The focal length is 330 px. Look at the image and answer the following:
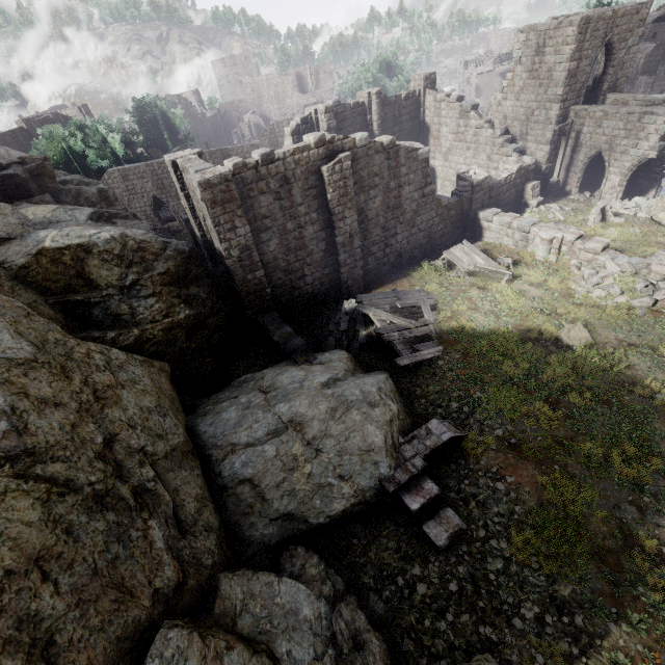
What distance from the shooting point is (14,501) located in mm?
5160

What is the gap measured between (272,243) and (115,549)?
11535 millimetres

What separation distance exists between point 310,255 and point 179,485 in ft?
36.0

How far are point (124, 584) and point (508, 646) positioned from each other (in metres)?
7.09

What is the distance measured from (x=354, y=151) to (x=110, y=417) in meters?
13.2

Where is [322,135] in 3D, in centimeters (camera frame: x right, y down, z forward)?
(-39, -779, 1315)

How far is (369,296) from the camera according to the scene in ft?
47.9

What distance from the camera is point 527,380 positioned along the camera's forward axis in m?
11.1

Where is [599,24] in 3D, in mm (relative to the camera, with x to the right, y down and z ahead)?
(15868, -18343, 19797)

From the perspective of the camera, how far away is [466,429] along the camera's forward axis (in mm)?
9961

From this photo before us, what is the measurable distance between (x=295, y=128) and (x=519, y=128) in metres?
16.9

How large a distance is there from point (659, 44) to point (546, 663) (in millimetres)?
75963

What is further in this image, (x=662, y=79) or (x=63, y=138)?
(x=662, y=79)

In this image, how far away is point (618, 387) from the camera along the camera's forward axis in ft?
34.0

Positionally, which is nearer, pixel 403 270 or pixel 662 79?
pixel 403 270

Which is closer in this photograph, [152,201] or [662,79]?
[152,201]

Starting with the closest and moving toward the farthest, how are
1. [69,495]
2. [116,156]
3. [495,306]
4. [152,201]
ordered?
1. [69,495]
2. [495,306]
3. [152,201]
4. [116,156]

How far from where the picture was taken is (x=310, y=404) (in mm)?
9805

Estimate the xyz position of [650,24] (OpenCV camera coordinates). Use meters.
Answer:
(52.44, -50.73, 54.75)

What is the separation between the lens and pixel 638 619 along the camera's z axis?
6.28m

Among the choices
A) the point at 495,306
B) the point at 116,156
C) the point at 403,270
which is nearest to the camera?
the point at 495,306

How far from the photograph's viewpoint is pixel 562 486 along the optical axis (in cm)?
841

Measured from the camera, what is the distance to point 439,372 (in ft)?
40.3
